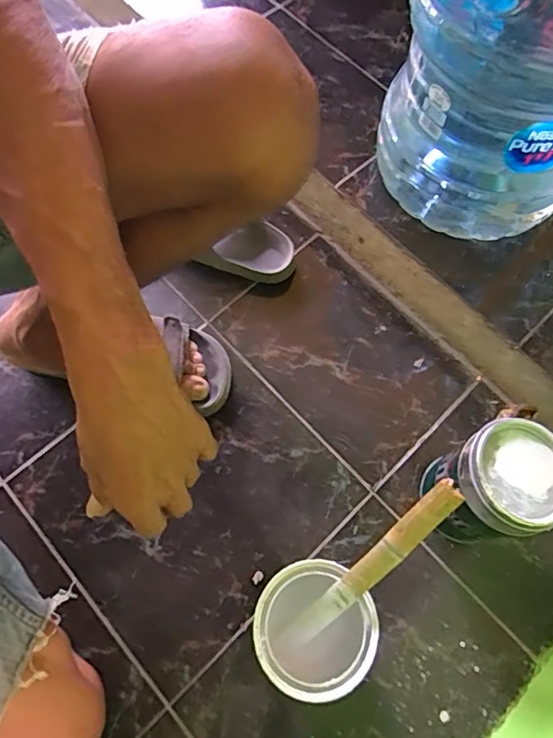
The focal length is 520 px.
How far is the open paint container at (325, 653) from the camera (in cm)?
50.1
